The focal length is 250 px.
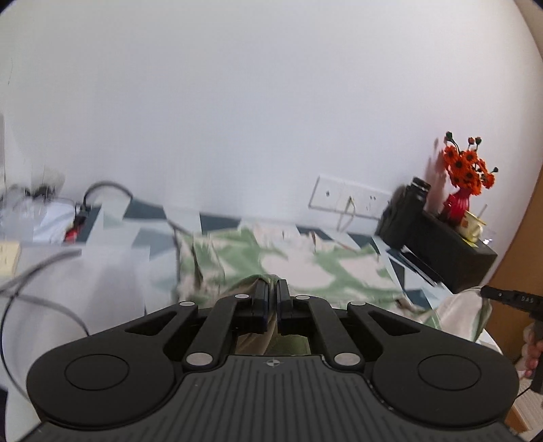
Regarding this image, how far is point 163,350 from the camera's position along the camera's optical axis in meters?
0.061

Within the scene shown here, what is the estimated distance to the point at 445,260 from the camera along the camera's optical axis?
0.684m

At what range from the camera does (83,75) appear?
0.378 m

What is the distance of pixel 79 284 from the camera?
0.307m

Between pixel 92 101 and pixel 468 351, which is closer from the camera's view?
pixel 468 351

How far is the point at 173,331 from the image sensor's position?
7.1 centimetres

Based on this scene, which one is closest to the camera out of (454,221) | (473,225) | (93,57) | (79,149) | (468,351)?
(468,351)

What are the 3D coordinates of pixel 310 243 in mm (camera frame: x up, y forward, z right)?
(-48, 642, 98)

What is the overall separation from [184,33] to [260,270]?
53.6 centimetres

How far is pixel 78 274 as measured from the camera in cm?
32.2

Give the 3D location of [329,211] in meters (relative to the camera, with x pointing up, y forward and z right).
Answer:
(0.040, 0.739, 0.172)

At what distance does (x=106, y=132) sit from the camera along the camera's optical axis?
465 mm

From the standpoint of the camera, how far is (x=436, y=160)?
0.774 meters

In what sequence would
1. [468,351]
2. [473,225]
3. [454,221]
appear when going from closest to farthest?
[468,351] → [473,225] → [454,221]

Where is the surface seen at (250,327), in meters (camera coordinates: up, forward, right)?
(-0.042, 0.098, -0.009)

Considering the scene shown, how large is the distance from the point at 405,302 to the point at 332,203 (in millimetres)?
361

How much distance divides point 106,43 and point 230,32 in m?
0.290

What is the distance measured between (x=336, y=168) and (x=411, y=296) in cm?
40.0

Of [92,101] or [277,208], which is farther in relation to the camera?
[277,208]

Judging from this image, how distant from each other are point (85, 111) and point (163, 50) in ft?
0.757

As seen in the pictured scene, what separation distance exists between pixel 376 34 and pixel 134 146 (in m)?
0.698

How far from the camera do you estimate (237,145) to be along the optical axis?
575 millimetres

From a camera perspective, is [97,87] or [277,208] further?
[277,208]
